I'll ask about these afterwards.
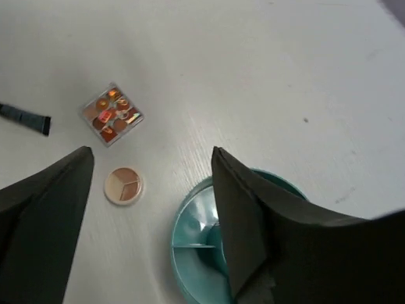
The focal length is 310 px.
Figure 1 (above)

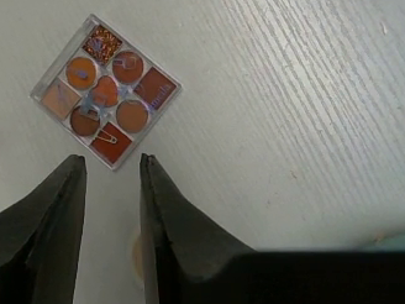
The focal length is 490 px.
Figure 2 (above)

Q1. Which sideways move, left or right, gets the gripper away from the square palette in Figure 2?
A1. right

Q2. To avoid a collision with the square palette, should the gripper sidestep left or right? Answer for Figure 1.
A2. right

